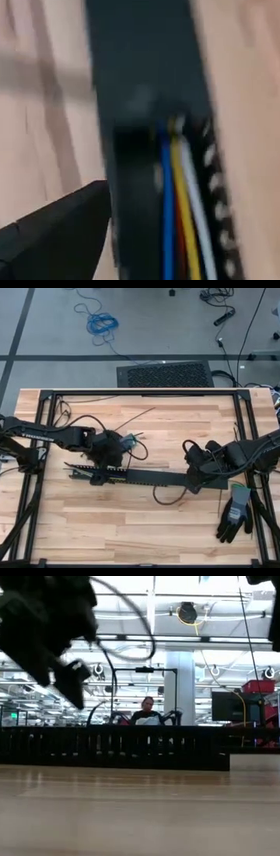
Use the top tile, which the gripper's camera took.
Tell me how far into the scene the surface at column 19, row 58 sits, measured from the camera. 20.6 cm
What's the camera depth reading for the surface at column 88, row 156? 19.5 cm
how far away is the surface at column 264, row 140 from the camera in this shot 20.1 cm
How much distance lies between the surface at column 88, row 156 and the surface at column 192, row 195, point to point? 6.2 cm
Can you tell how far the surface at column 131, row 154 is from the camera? 19.4 cm
